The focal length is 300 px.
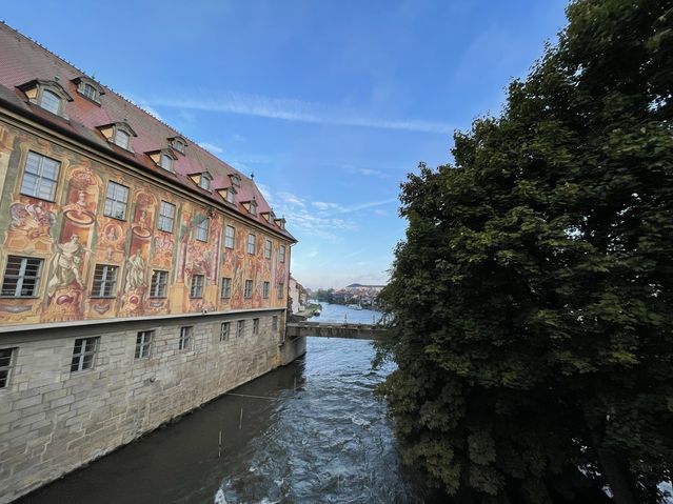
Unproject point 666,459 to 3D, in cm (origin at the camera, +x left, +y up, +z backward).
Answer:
(-527, -332, -483)

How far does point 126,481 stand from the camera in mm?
9918

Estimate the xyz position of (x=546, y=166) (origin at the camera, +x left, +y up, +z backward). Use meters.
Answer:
(-4.53, 1.84, -6.51)

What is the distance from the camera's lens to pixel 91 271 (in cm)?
1080

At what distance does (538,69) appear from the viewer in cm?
769

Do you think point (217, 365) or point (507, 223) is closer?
point (507, 223)

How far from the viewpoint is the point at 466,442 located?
8.09 metres

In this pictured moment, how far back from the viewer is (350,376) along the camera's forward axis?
2489 cm

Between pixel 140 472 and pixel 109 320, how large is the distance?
543 centimetres

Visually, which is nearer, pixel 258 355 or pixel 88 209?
pixel 88 209

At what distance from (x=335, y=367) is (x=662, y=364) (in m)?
24.7

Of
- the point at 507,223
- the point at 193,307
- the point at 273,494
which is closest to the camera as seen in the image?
the point at 507,223

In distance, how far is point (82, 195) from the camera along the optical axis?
10.6m

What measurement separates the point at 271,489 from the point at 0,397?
27.4ft

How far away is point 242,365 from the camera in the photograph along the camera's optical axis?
20.3m

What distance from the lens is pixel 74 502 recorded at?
8.80 meters

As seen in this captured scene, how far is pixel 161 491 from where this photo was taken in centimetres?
962

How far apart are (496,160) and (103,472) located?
15329mm

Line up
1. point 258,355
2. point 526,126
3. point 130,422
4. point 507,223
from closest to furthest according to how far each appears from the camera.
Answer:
point 507,223 < point 526,126 < point 130,422 < point 258,355

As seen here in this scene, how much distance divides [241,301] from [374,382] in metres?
11.7

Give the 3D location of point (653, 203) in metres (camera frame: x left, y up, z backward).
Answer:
(-5.77, 0.88, -5.49)

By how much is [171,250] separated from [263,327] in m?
10.8

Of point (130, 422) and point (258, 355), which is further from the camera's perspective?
point (258, 355)
